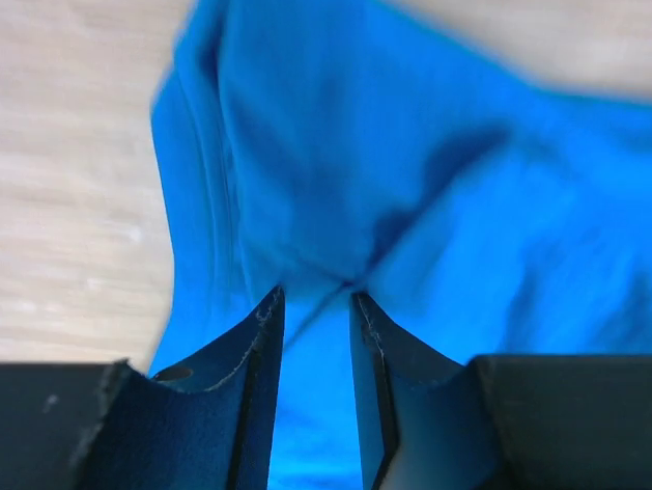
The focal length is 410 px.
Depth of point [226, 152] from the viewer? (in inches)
5.1 in.
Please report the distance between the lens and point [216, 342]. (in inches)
3.7 in.
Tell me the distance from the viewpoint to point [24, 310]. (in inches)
6.6 in.
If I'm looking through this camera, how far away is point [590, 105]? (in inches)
4.6 in.
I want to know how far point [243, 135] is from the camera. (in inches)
5.0 in.
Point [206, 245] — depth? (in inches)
5.6 in.
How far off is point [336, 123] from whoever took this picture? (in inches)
5.0 in.
